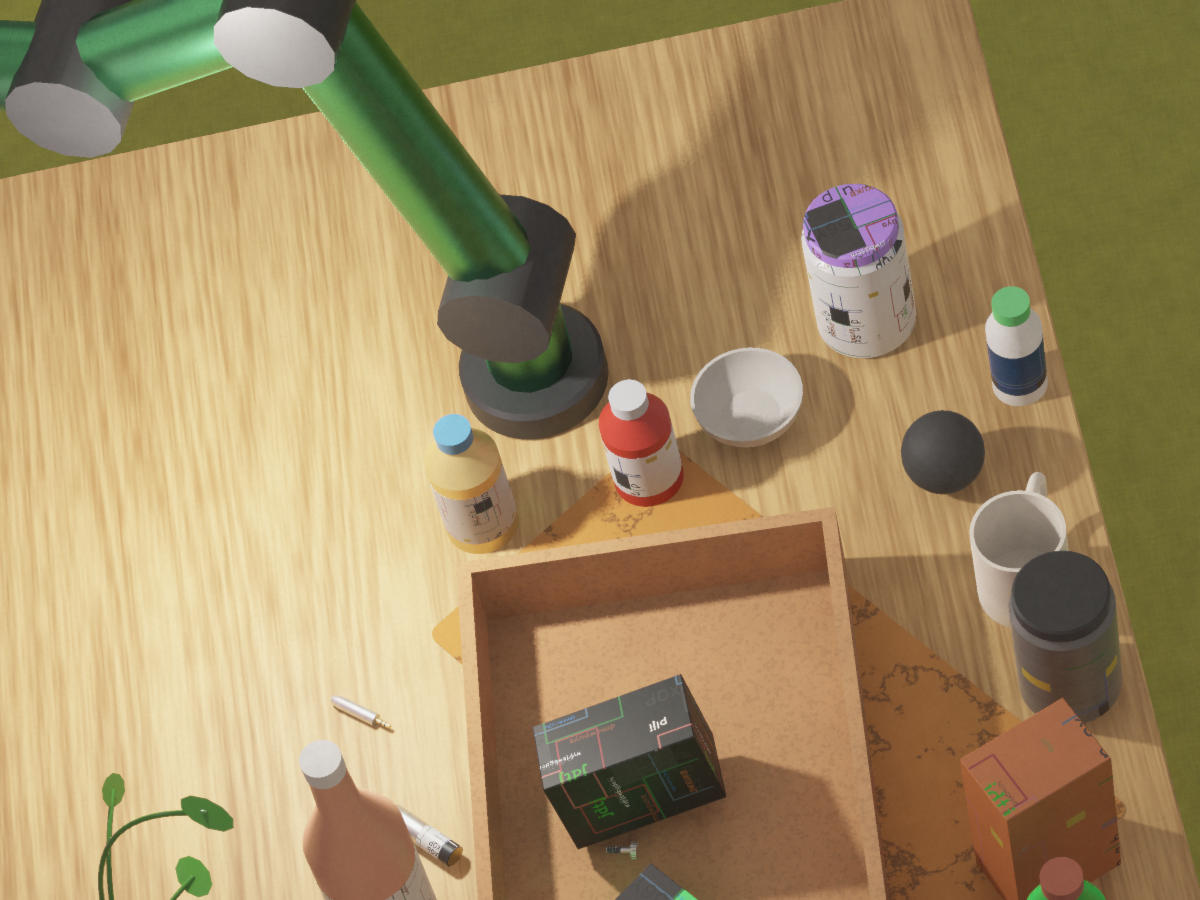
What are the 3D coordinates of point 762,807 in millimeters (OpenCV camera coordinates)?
(124, 273, 3010)

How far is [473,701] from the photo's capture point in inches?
118.83

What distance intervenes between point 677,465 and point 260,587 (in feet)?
1.159

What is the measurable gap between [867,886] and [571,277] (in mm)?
638

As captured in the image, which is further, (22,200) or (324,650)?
(22,200)

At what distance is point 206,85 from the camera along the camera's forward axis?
14.393 ft

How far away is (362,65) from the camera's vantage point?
2921 millimetres

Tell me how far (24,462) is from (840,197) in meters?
0.724

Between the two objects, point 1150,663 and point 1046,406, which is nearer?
point 1046,406

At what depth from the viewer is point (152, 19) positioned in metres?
2.937

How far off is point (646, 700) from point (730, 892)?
0.519ft

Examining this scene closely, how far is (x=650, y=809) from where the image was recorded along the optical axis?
297.9 centimetres

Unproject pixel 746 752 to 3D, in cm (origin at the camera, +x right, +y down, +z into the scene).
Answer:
(11.3, 23.3, 303.9)

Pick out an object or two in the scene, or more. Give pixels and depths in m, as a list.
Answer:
- mug (1012, 541): 3.091 m
- battery (431, 839): 3.023 m

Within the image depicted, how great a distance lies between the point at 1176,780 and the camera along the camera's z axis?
12.208 ft

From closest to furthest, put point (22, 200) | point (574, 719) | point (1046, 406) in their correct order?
1. point (574, 719)
2. point (1046, 406)
3. point (22, 200)

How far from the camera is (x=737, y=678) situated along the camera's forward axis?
3077 mm

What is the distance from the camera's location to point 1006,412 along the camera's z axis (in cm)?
318.1
